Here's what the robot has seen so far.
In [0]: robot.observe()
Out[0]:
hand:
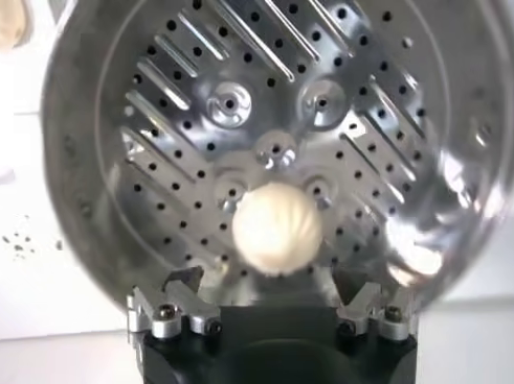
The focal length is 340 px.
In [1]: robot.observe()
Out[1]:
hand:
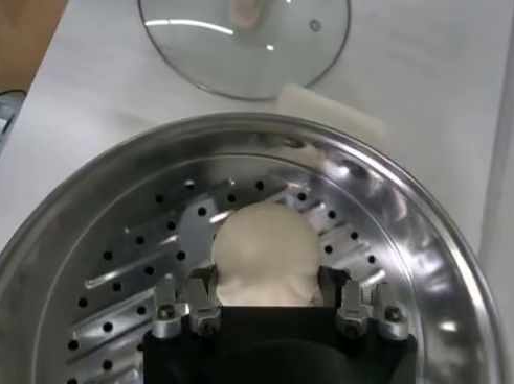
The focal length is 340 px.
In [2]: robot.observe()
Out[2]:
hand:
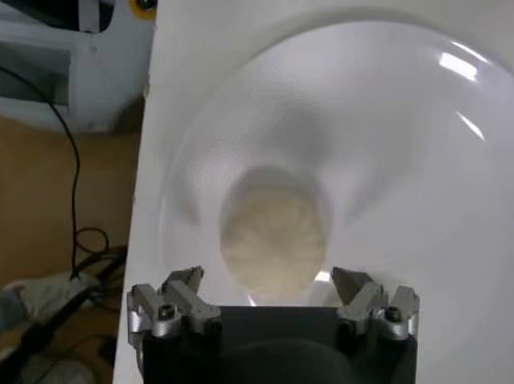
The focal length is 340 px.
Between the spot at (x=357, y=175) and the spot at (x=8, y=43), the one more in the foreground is the spot at (x=357, y=175).
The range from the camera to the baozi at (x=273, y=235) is 11 inches.
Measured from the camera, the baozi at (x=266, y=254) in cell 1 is 9 inches away.
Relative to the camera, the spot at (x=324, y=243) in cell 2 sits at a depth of 11 inches.
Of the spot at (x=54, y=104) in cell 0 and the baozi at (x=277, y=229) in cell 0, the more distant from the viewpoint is the baozi at (x=277, y=229) in cell 0.
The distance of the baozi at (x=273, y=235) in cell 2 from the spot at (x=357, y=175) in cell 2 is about 3 inches.
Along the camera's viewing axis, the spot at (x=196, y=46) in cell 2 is 11 inches out.
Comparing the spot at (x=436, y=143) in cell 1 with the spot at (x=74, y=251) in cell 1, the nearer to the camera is the spot at (x=74, y=251) in cell 1.
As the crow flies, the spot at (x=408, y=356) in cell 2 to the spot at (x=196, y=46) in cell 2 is 10 inches.
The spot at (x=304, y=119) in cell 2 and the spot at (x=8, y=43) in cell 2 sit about 32 inches from each other.
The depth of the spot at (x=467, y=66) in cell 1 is 19 inches.
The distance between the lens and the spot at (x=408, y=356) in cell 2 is 5 inches.
